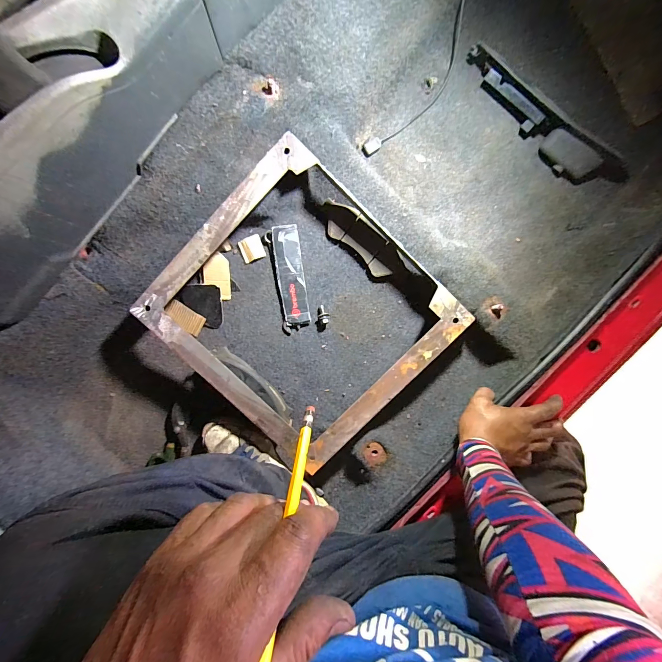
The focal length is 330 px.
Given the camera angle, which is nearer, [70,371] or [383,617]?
[383,617]

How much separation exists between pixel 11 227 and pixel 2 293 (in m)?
0.129

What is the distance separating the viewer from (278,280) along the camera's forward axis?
57.2 cm

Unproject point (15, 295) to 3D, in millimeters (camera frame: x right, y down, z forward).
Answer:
(-449, -50, 470)

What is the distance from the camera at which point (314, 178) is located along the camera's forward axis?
0.546m

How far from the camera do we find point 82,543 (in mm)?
216

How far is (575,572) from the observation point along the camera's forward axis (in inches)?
9.27

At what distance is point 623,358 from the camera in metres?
0.520

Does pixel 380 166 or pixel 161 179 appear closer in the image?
pixel 161 179

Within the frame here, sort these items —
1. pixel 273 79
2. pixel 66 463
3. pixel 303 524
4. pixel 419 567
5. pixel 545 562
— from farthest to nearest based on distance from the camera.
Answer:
pixel 66 463, pixel 273 79, pixel 419 567, pixel 545 562, pixel 303 524

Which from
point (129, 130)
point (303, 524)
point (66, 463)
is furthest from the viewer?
point (66, 463)

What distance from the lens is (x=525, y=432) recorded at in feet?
1.495

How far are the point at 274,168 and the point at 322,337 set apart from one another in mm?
279

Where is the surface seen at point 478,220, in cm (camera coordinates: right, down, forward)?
(25.9, -19.3, 58.7)

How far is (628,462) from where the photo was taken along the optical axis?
1275 mm

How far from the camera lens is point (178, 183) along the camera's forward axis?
48.7 cm

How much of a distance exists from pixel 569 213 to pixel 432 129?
0.941 ft

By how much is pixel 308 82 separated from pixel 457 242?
13.05 inches

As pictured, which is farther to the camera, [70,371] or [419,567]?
[70,371]

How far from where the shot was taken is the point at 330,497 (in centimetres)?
60.7

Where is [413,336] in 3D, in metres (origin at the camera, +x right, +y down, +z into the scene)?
(0.145, 0.010, 0.588)

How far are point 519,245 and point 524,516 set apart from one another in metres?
0.464

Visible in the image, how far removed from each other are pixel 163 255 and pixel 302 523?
0.489 m
